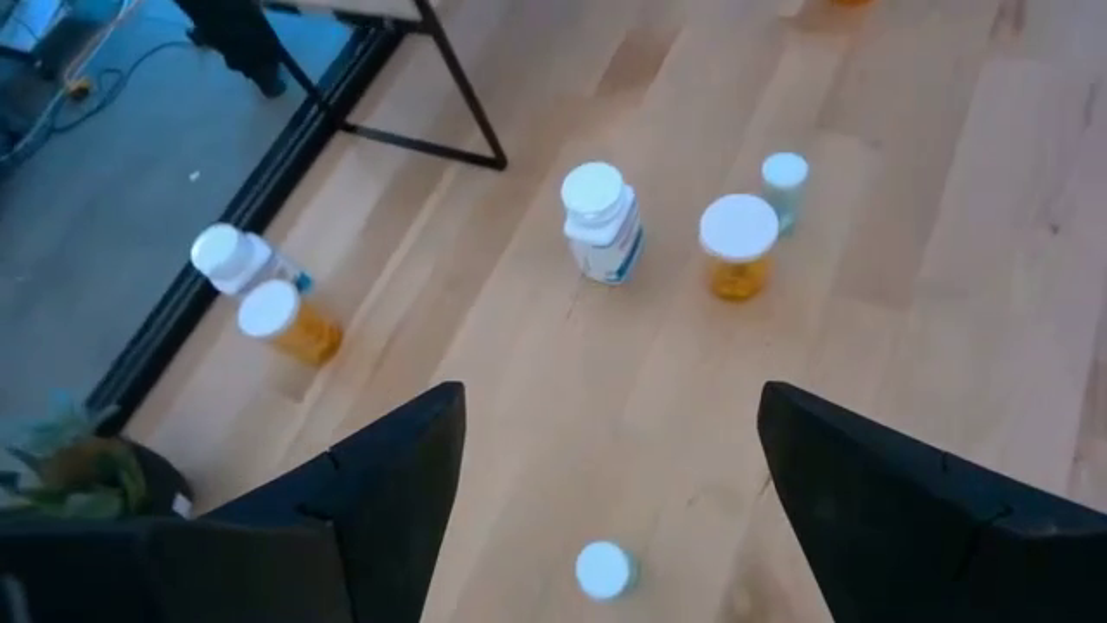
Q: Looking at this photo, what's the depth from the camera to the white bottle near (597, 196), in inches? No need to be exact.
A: Depth: 14 in.
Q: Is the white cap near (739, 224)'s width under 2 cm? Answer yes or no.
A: No
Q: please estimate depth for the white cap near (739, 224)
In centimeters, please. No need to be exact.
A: The depth is 33 cm.
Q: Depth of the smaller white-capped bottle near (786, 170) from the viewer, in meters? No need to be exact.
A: Roughly 0.35 m.
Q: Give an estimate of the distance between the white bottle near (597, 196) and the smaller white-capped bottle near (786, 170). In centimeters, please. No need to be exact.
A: Somewhere around 12 cm.
